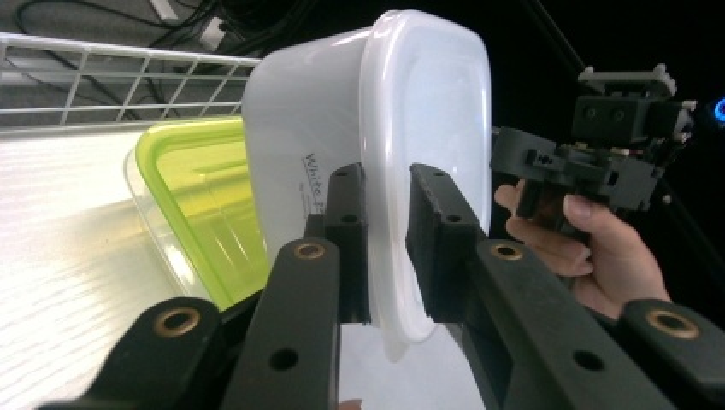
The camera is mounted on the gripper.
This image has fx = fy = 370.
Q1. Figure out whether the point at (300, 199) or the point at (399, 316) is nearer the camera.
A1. The point at (399, 316)

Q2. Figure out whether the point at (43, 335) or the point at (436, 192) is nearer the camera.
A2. The point at (436, 192)

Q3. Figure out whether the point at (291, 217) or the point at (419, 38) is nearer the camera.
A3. The point at (419, 38)

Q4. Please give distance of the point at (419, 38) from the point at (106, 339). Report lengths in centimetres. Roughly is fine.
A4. 17 cm

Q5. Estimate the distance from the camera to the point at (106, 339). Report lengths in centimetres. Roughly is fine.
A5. 15 cm

